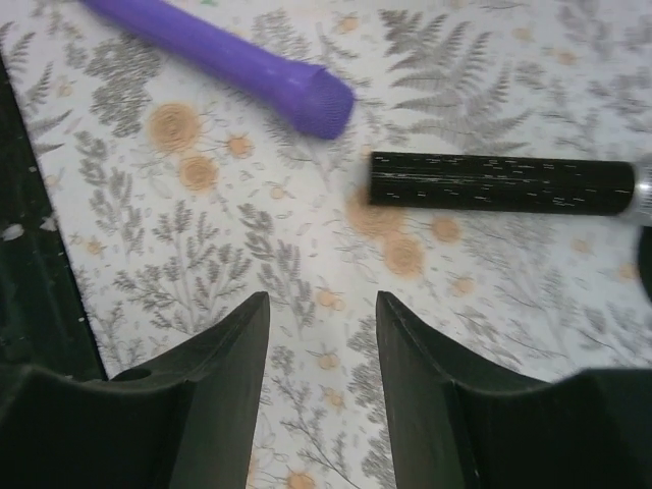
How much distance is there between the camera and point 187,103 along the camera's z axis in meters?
0.315

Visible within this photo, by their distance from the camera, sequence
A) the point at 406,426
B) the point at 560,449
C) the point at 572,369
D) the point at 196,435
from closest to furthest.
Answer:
the point at 560,449, the point at 196,435, the point at 406,426, the point at 572,369

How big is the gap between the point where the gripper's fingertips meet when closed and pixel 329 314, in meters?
0.158

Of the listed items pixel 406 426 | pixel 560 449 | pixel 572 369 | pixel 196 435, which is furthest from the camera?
pixel 572 369

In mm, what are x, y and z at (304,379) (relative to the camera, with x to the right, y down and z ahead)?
(-17, 98, 301)

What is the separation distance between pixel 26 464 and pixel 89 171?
0.328 metres

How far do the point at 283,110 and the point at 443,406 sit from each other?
0.252 meters

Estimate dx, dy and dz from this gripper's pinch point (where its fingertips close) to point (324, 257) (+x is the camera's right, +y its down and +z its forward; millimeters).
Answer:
(0, -13, 158)

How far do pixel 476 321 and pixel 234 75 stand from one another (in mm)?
255

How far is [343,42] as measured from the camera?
0.320 m

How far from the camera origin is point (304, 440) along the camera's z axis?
11.72 inches

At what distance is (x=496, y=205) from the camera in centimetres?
28.6

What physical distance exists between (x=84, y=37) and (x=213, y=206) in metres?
0.175

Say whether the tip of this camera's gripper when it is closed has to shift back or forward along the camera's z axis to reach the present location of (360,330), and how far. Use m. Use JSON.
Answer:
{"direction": "forward", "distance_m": 0.154}

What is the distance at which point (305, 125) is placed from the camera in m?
0.282

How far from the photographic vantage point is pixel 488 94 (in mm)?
318

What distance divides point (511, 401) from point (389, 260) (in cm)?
26.6

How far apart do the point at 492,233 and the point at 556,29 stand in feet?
0.583

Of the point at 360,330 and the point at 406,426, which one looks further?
the point at 360,330

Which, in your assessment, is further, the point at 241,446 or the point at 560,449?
the point at 241,446

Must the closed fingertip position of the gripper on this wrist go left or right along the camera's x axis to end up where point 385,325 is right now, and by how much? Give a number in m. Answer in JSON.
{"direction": "right", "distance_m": 0.020}

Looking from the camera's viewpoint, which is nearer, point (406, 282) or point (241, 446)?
point (241, 446)

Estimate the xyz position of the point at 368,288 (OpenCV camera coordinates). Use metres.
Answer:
(0.032, 0.030, 0.306)

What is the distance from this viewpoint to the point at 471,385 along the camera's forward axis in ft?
0.219

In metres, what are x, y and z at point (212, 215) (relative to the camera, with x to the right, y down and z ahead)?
(-0.088, -0.026, 0.309)

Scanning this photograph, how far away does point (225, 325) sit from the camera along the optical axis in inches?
4.29

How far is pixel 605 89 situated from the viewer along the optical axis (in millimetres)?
319
